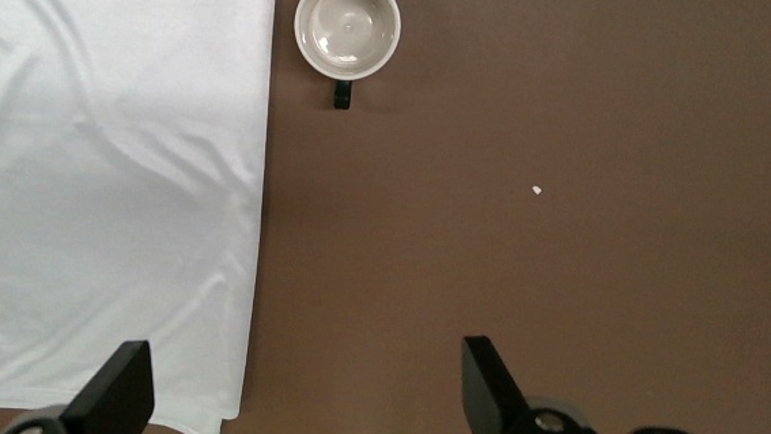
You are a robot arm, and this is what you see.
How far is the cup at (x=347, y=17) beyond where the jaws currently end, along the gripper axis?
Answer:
~0.403 meters
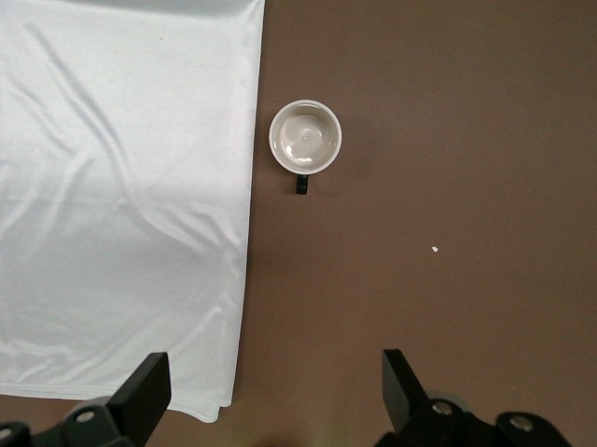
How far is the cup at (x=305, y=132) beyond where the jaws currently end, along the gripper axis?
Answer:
~0.405 meters
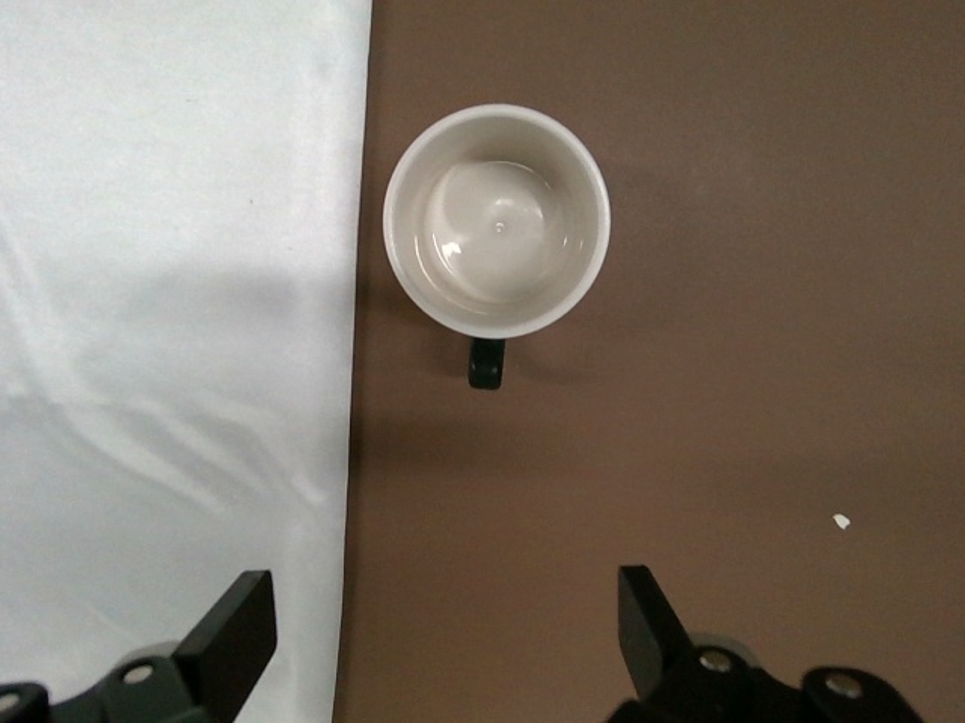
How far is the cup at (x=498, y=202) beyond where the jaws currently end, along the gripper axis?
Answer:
~0.174 meters
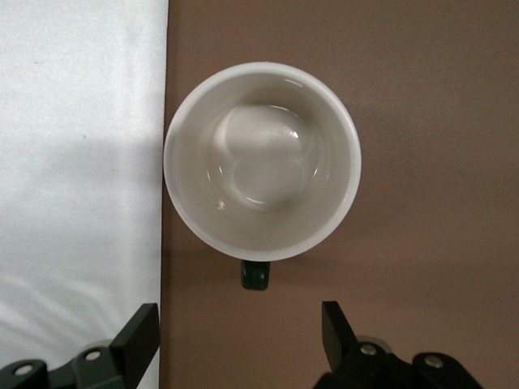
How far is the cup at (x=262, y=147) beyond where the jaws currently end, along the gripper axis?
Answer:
~0.078 meters
